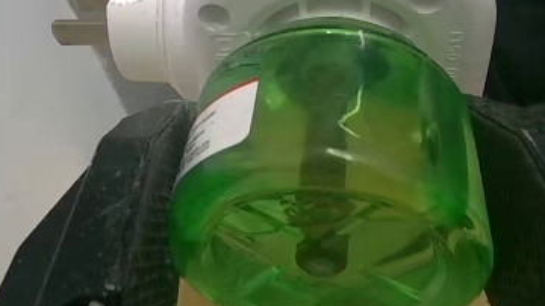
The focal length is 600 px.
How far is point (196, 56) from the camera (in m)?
0.102
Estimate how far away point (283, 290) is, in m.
0.081
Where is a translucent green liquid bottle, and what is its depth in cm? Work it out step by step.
Location: (327, 217)
Endpoints: (172, 208), (475, 158)
Size in pixels = sqrt((475 - 172)**2 + (208 - 158)**2) = 307 px
Physical size ~ 3.9 cm
Depth = focal length * physical size / size in pixels = 600 * 3.9 / 307 = 7.6 cm
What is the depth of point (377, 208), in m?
0.067
